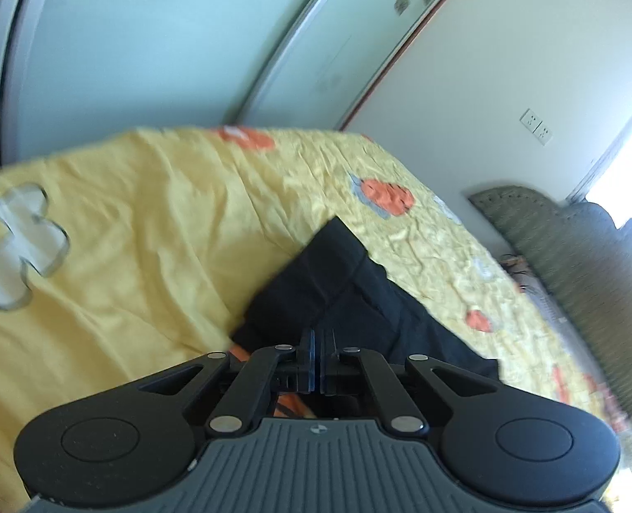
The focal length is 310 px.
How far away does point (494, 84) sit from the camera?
3.735 feet

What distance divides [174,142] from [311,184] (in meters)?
0.177

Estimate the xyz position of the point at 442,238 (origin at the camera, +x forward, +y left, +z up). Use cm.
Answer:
(57.6, -25.2, 3.7)

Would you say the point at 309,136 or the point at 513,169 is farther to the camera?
the point at 513,169

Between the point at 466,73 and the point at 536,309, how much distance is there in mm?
1149

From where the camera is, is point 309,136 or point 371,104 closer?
point 309,136

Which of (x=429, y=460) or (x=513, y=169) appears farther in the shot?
(x=513, y=169)

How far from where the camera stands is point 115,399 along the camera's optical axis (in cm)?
6.0

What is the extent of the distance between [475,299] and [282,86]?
85.5 cm

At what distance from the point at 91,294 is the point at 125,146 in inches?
6.30

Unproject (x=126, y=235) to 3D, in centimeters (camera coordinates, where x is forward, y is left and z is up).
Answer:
(17.7, 12.6, 1.5)

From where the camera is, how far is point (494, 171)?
129.1 cm

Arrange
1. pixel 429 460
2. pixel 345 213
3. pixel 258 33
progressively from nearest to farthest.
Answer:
1. pixel 429 460
2. pixel 345 213
3. pixel 258 33

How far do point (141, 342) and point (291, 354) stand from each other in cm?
9.7

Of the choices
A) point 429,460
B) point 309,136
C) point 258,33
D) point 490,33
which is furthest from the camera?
point 490,33

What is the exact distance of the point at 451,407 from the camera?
6.4 cm

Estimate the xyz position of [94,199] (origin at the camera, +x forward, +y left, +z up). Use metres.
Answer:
(0.176, 0.158, 0.042)

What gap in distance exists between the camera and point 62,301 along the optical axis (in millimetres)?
119

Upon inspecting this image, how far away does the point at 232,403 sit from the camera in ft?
0.220

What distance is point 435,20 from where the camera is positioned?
3.704ft

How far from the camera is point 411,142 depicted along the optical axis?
1446 mm

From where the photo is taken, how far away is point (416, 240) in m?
0.467

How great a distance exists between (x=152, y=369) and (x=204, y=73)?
0.777 m
